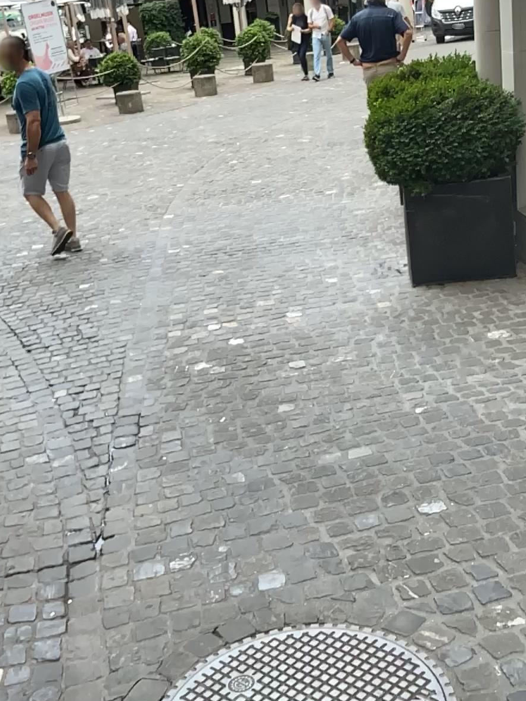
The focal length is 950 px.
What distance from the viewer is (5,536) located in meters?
3.36

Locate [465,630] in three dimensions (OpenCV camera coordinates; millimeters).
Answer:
(526, 727, 2479)

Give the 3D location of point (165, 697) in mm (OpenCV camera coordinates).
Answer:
(-241, 867, 2421)

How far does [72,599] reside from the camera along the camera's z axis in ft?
9.61

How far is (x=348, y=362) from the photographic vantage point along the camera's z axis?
4.49m

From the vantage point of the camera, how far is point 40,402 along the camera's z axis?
461 cm

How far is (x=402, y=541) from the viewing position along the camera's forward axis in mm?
2943

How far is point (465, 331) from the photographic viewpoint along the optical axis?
4.66 meters

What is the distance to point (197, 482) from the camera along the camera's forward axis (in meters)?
3.57

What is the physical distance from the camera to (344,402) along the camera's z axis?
405cm

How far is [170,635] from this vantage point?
105 inches

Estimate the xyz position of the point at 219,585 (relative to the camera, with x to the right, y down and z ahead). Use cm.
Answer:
(-13, 70, 287)
